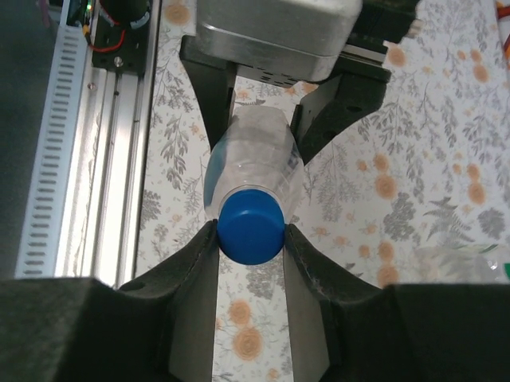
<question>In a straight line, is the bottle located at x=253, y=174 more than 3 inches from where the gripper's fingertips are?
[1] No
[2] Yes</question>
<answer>[1]</answer>
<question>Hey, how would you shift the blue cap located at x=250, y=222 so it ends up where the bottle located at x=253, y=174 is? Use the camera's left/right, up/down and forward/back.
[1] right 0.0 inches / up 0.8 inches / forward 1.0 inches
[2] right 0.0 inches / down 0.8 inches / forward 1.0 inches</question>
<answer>[1]</answer>
